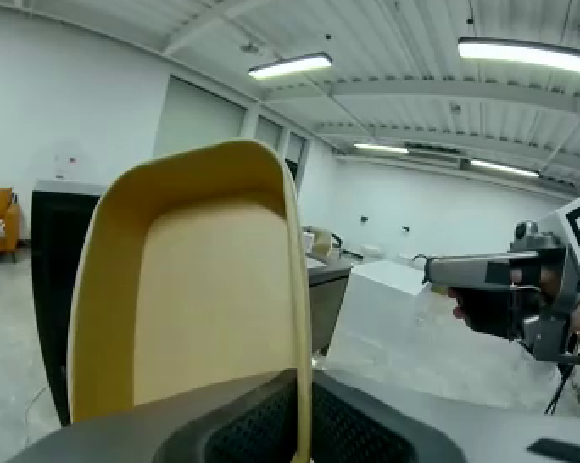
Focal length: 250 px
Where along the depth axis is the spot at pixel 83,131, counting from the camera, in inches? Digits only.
103.5
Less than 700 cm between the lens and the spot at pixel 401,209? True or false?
true
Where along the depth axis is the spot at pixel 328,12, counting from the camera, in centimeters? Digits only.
203.4
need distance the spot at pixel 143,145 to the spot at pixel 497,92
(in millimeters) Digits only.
4483
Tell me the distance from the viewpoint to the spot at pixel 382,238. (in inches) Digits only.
214.6
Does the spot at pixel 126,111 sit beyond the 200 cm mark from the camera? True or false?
true
